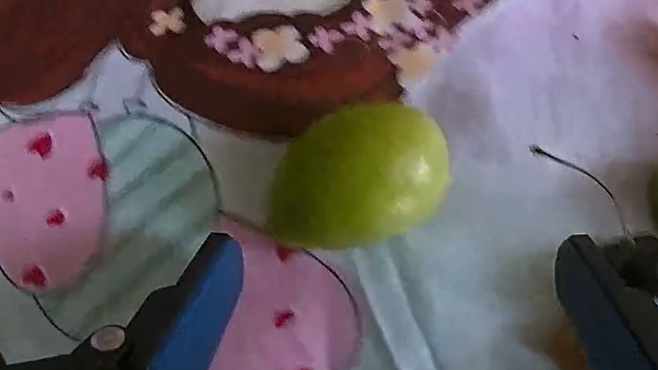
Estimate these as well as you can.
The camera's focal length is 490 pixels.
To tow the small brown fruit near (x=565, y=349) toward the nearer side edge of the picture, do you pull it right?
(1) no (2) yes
(2) yes
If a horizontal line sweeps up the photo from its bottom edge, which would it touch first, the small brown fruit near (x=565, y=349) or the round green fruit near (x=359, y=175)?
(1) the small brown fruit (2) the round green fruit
(1) the small brown fruit
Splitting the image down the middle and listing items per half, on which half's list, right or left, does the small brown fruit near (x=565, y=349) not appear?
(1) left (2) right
(1) left
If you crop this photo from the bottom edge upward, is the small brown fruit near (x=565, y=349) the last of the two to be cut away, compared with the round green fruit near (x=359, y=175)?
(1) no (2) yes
(1) no
